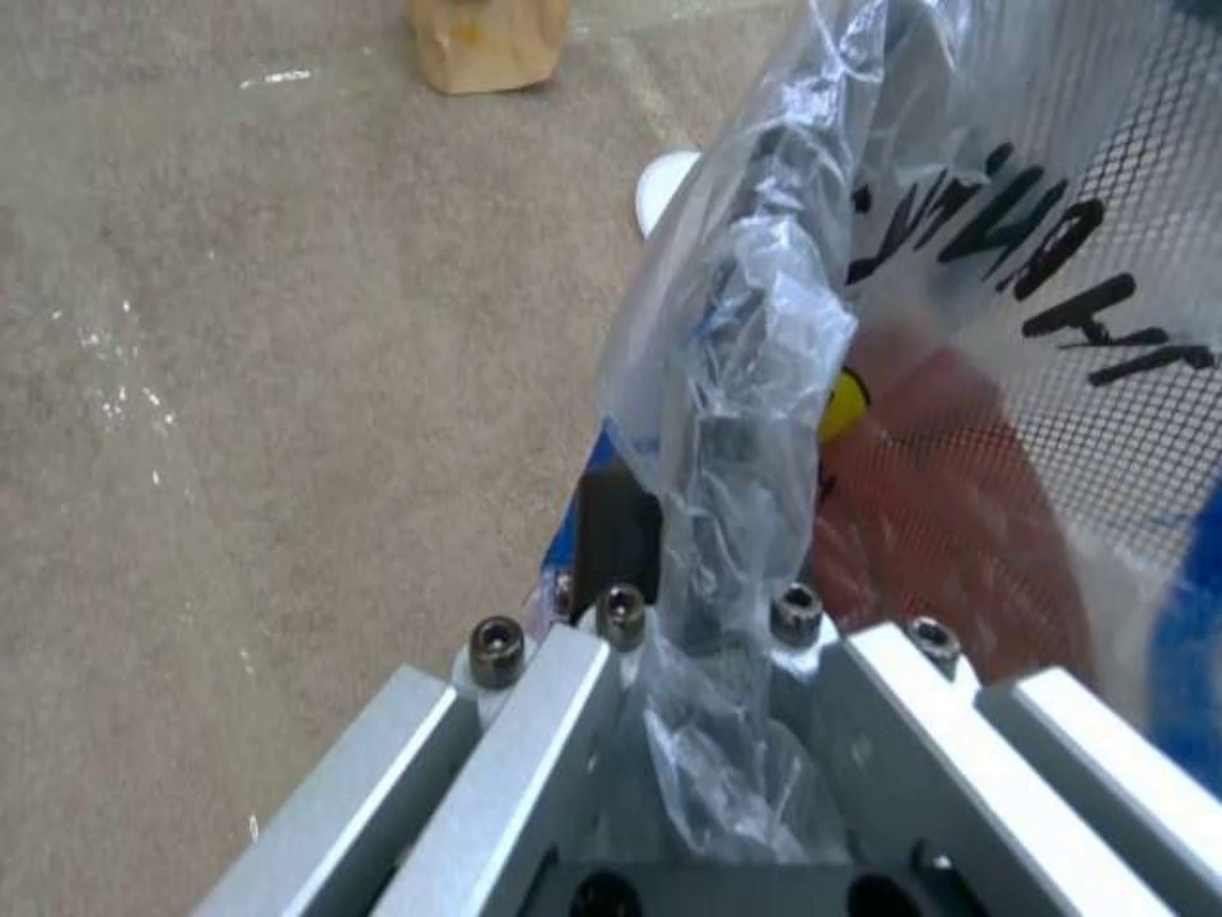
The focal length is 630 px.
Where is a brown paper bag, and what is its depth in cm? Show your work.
Position in the image: (477, 46)
Edge pixels: (416, 47), (560, 47)
Size in the image = 560 - 416 = 144 px
Real size ≈ 14.4 cm
Distance = focal length * real size / size in the image = 630 * 14.4 / 144 = 63.0 cm
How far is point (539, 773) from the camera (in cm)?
7.0
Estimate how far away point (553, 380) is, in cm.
54.0
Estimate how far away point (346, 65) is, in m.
0.569
